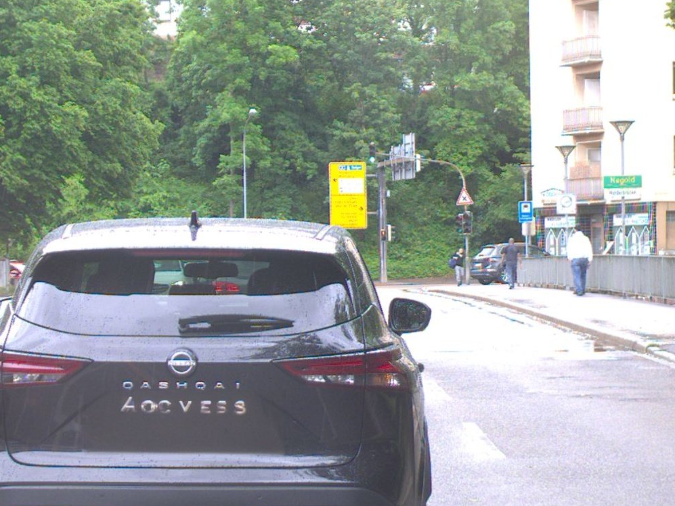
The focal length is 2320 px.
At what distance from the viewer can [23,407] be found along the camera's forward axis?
7948mm

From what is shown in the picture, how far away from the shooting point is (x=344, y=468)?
26.3 ft

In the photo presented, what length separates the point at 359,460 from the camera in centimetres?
803

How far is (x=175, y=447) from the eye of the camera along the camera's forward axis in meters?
7.92

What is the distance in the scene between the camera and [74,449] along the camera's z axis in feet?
26.1

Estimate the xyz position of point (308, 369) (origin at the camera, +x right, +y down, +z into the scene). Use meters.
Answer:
(-0.10, 0.39, 7.91)

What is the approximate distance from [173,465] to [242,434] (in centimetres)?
26

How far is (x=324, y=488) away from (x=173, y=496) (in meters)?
0.52

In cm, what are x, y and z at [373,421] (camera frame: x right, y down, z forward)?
(12, 58, 800)

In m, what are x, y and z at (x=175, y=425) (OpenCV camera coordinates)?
(-0.56, 0.59, 7.95)

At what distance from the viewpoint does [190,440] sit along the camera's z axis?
7924mm

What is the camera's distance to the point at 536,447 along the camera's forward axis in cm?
1728

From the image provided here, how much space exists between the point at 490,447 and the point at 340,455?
9360mm

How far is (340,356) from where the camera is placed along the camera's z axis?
7991 mm

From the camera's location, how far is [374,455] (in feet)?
26.1

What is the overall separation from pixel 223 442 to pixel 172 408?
0.21 m
